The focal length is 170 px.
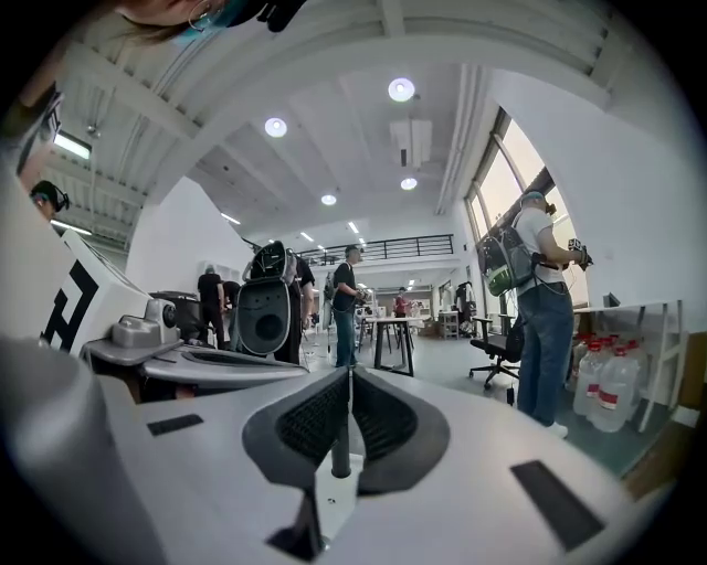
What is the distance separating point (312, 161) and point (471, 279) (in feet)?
20.904

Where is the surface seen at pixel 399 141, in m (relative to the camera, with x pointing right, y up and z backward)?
(1.197, 3.772, -3.437)

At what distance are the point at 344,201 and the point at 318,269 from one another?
9.867 feet

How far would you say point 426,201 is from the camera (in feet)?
18.541

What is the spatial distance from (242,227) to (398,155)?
8076 millimetres

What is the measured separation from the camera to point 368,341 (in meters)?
4.331

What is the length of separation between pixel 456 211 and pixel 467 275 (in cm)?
223.6

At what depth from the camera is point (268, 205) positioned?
6.611m

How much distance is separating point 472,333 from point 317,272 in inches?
225.09

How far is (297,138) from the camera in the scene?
3847 millimetres

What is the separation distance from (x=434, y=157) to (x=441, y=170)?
541 mm

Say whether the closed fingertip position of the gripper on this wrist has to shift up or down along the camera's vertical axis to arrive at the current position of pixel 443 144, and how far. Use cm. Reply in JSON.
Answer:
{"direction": "up", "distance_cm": 386.6}

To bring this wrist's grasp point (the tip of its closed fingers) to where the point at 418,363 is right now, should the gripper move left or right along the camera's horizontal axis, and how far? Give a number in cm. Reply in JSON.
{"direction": "right", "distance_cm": 101.3}

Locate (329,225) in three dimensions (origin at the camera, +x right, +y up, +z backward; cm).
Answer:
(-104.8, 272.0, -712.6)

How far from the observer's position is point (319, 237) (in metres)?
7.579

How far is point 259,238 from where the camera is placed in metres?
7.979

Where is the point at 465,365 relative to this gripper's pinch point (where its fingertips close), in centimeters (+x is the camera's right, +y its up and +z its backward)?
(161.1, -108.1, -187.5)

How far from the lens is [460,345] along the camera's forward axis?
313.2 centimetres

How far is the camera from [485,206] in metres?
3.504

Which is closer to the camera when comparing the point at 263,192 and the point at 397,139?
the point at 397,139

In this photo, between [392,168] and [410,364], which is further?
[392,168]

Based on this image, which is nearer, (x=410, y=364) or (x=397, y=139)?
(x=410, y=364)

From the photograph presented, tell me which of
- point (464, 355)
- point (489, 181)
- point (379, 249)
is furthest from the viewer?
point (379, 249)

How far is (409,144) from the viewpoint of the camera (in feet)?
11.288

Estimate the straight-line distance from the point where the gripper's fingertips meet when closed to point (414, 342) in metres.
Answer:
4.356

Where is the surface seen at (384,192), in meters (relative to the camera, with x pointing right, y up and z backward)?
(1.217, 3.614, -5.830)

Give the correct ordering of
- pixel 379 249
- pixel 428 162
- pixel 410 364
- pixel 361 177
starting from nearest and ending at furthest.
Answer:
pixel 410 364 < pixel 428 162 < pixel 361 177 < pixel 379 249
